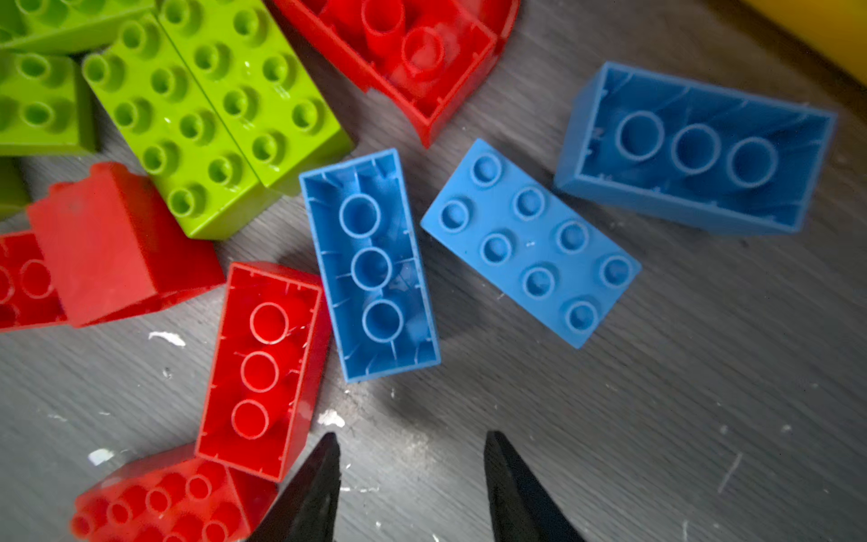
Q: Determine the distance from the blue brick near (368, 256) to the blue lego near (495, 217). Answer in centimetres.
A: 4.3
